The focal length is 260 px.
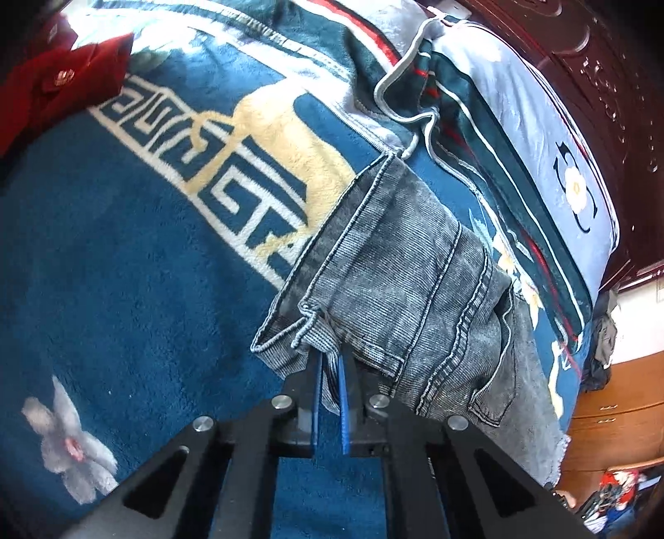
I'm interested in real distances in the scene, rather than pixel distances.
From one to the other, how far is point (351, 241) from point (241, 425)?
3.76 inches

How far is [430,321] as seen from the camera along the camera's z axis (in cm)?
13.1

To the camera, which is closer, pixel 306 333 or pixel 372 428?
pixel 372 428

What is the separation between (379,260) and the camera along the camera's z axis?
0.421 feet

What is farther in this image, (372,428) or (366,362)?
(366,362)

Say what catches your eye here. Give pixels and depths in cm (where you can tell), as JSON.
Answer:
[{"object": "grey washed-denim pants", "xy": [399, 282], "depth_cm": 13.0}, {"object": "blue patterned bed blanket", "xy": [125, 257]}]

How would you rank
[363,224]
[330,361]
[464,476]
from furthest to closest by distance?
1. [363,224]
2. [330,361]
3. [464,476]

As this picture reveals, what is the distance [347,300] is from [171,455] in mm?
98

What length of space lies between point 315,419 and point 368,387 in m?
0.024

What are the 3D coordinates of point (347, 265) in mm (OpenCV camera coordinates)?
(9, -9, 125)

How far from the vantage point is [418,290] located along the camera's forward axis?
13.2cm

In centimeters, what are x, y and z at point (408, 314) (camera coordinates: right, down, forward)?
(4.2, 1.6, 12.8)

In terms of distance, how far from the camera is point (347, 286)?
0.123 metres

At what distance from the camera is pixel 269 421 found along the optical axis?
6.7 centimetres

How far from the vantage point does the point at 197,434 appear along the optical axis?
2.21 inches

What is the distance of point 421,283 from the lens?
133 mm

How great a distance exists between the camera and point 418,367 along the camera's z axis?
0.124 meters

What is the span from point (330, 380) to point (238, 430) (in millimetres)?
51
